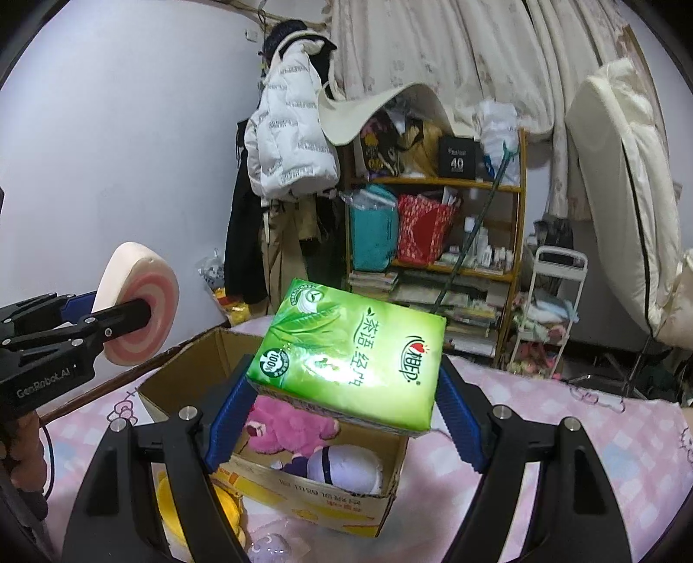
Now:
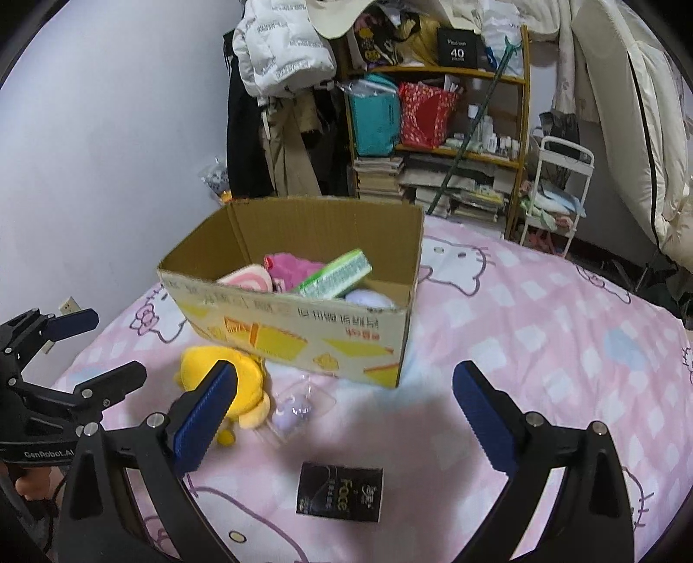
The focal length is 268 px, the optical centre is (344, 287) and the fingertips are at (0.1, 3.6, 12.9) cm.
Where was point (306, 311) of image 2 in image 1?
[288, 483]
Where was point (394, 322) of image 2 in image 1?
[377, 503]
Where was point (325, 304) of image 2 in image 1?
[307, 483]
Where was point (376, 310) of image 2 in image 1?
[359, 495]
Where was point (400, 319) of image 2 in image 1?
[383, 502]
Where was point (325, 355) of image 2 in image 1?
[304, 510]
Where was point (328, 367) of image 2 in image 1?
[307, 517]
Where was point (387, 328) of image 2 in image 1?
[369, 506]
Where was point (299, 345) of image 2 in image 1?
[278, 498]
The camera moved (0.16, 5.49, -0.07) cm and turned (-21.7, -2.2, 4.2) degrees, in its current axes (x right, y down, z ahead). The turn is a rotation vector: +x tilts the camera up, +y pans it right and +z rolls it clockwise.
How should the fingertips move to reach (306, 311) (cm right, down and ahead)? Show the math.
In image 1: (288, 483)
Lens distortion: too large to triangulate
Estimated depth ≈ 17.9 cm
Right of the camera = (x - centre x) · depth / focal length = (306 - 344) · 17.9 / 268 = -2.5 cm
Down from the camera = (y - centre y) · depth / focal length = (311 - 287) · 17.9 / 268 = 1.6 cm
From the fingertips = (right, down, depth) - fingertips = (-2.5, 1.6, 17.9) - (0.1, 3.6, 12.9) = (-2.6, -2.0, 5.0) cm
Would closing now pinch that exact spot? no
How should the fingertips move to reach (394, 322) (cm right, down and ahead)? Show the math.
In image 1: (377, 503)
Lens distortion: too large to triangulate
Estimated depth ≈ 16.4 cm
Right of the camera = (x - centre x) · depth / focal length = (394 - 344) · 16.4 / 268 = 3.1 cm
Down from the camera = (y - centre y) · depth / focal length = (322 - 287) · 16.4 / 268 = 2.1 cm
From the fingertips = (right, down, depth) - fingertips = (3.1, 2.1, 16.4) - (0.1, 3.6, 12.9) = (3.0, -1.5, 3.5) cm
Would closing now pinch that exact spot? no
